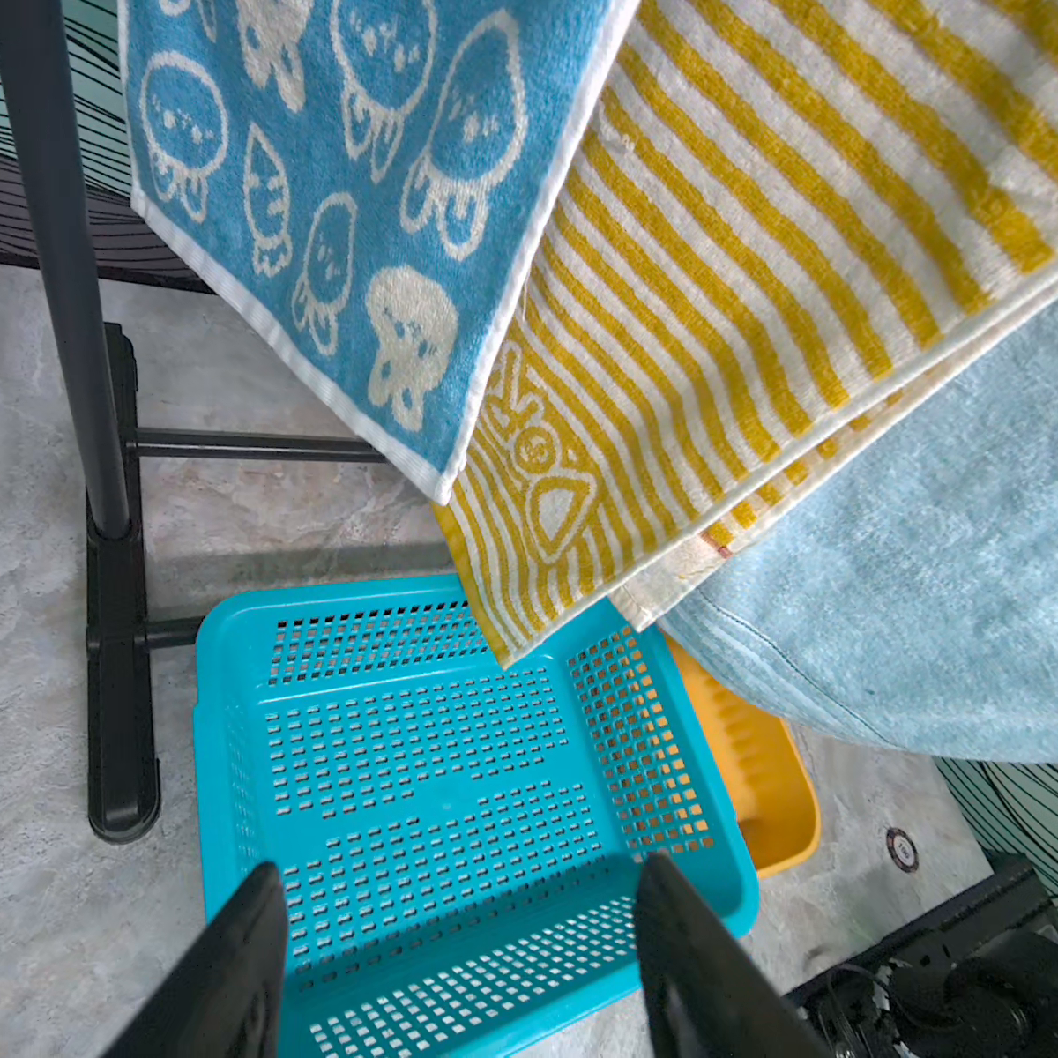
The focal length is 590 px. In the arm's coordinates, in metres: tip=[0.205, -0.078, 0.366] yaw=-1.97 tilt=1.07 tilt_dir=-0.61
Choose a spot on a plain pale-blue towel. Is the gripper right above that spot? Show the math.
Plain pale-blue towel: at (1040, 585)
Going straight down, the gripper lands at: (258, 926)
Offset right in the image ≈ 0.239 m
Offset up in the image ≈ 0.098 m
Image right, in the arm's axes = (cos(yaw), sin(yaw)) = (cos(-1.97), sin(-1.97)) = (-0.389, -0.921)
Image up, in the arm's axes = (-sin(yaw), cos(yaw)) = (0.921, -0.389)
Move = offset right · image right + offset up · image up = 0.239 · (-0.389, -0.921) + 0.098 · (0.921, -0.389) = (-0.003, -0.258) m
Target = tip + move = (0.205, -0.078) + (-0.003, -0.258) = (0.202, -0.336) m
Length of the move = √((-0.003)² + (-0.258)²) = 0.258 m
Lined up (within 0.02 m)? 0.258 ≥ 0.02, so no
